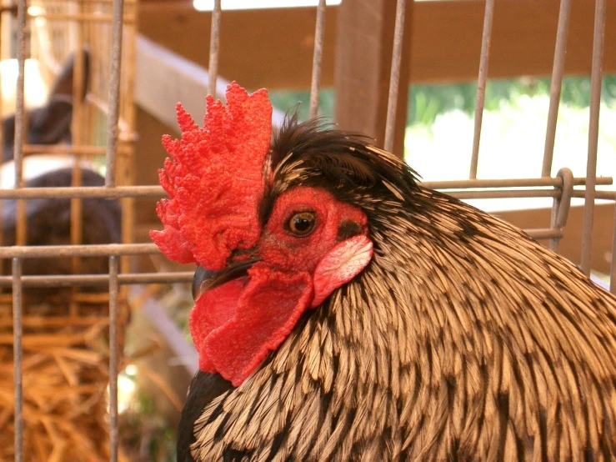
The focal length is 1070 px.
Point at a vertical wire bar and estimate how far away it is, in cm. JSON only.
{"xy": [17, 355], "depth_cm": 41.7}
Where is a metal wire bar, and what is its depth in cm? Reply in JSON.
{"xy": [112, 356], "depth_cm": 42.3}
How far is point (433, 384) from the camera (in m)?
0.36
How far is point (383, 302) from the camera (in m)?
0.36
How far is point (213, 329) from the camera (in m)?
0.38
